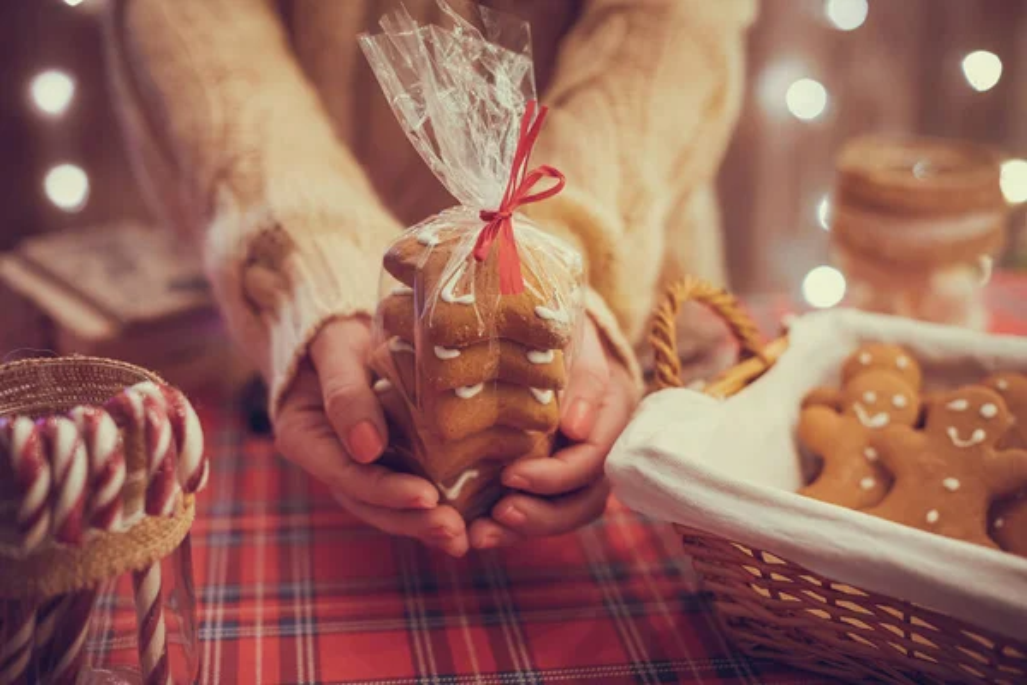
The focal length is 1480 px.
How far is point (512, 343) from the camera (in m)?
0.587
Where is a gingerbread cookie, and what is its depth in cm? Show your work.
Pixel: (480, 298)
Edge pixels: (385, 268), (572, 317)
Size in the image = sqrt((572 - 385)**2 + (317 - 268)**2) = 193 px
Physical size ~ 7.6 cm
Distance from the camera = focal length * physical size / size in the image = 1480 * 7.6 / 193 = 58.3 cm
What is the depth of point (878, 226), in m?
0.876
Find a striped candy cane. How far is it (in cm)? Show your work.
Pixel: (65, 476)
Edge pixels: (60, 416), (72, 543)
Size in the image = sqrt((72 - 60)**2 + (543 - 416)**2) = 128 px
Physical size ~ 4.1 cm
Distance from the camera = focal length * physical size / size in the image = 1480 * 4.1 / 128 = 47.4 cm
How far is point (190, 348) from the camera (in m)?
0.855
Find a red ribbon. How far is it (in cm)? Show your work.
Pixel: (516, 201)
Edge pixels: (500, 293), (541, 105)
Size in the image = sqrt((541 - 500)**2 + (293 - 105)**2) = 192 px
Physical size ~ 7.7 cm
Distance from the camera = focal length * physical size / size in the image = 1480 * 7.7 / 192 = 59.4 cm
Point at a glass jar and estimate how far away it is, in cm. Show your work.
Pixel: (918, 226)
Edge pixels: (892, 139), (945, 322)
Size in the image = sqrt((945 - 892)**2 + (322 - 139)**2) = 191 px
Physical size ~ 11.4 cm
Distance from the camera = focal length * physical size / size in the image = 1480 * 11.4 / 191 = 88.3 cm
